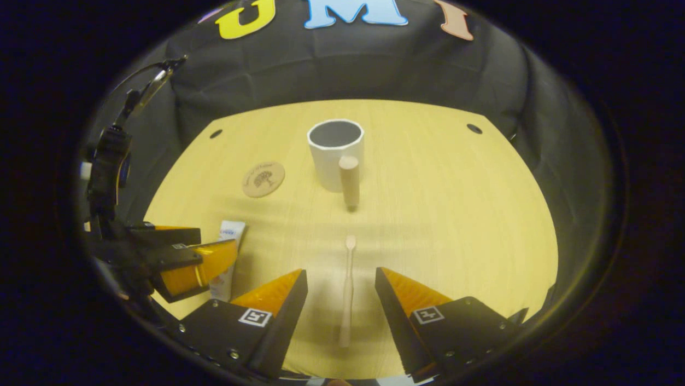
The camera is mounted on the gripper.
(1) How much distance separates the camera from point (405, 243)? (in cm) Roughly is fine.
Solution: 23 centimetres or so.
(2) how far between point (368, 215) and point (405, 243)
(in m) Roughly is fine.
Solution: Around 0.07 metres, point to point.
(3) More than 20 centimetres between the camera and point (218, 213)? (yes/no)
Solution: Yes.
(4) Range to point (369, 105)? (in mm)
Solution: Somewhere near 494 millimetres.
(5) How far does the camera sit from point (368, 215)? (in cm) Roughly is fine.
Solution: The camera is 26 centimetres from point (368, 215).
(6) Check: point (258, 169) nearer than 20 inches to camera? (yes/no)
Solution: Yes.
